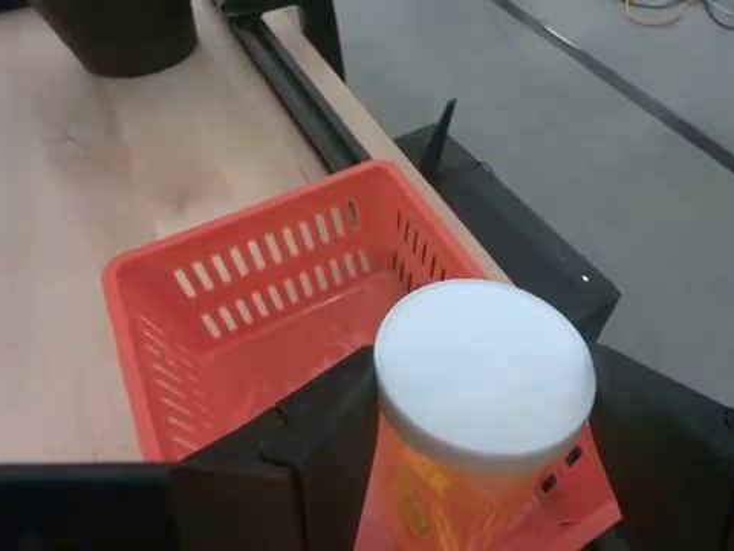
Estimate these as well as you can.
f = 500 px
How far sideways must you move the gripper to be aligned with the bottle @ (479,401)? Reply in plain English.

I need to move sideways to line up with the bottle @ (479,401), and the move is 0.002 metres left.

